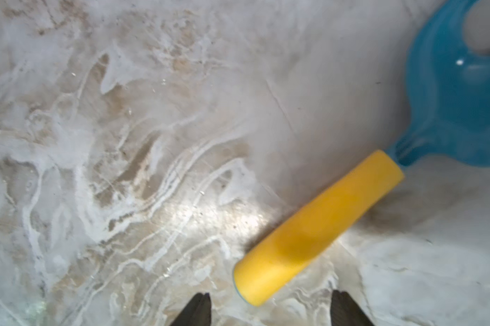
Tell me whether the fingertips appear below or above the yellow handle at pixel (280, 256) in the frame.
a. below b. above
a
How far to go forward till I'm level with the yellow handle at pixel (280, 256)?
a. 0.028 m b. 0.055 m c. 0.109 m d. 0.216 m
a
